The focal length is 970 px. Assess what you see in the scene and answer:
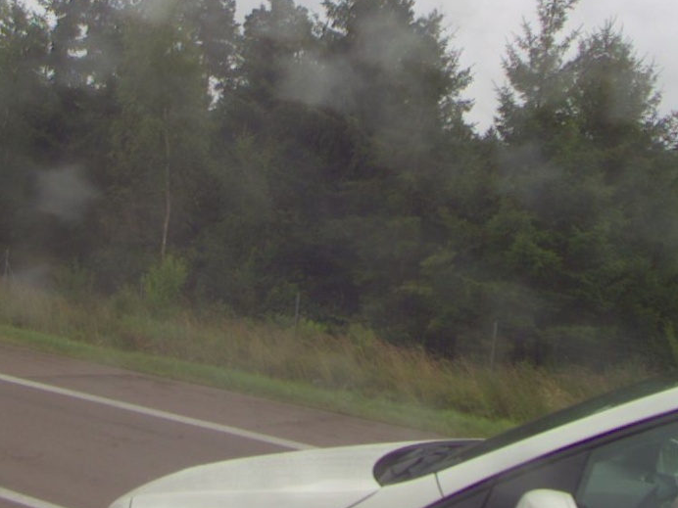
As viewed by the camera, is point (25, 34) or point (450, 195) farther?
point (25, 34)

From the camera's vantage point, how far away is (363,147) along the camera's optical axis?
29.3 metres

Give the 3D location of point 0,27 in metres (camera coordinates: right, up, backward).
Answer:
(-12.59, 8.11, -34.80)

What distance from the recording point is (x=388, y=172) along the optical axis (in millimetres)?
32021

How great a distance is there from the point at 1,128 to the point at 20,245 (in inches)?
215

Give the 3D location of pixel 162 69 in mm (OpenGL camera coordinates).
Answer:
(-5256, 5261, -28239)

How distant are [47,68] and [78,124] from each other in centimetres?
220

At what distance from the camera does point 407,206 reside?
26.8m

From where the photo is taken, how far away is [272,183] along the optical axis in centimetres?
3155

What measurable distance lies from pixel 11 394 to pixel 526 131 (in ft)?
57.9

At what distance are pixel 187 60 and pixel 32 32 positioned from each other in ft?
27.1

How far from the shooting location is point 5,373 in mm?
11049

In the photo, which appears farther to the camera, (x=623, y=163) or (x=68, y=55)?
(x=68, y=55)

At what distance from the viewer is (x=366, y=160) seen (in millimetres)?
30257

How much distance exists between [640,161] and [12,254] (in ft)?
65.3

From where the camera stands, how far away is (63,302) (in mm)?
24230

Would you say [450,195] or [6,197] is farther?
[6,197]

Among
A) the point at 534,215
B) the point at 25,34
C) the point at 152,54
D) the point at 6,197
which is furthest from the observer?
the point at 25,34

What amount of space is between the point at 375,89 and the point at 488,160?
6277 mm

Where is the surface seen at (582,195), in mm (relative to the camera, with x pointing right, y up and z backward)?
(6002, 1409, -25229)

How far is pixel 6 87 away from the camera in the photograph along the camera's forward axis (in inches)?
1349

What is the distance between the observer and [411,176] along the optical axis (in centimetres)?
2619

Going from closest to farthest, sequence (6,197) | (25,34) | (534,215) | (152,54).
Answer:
(534,215), (152,54), (6,197), (25,34)
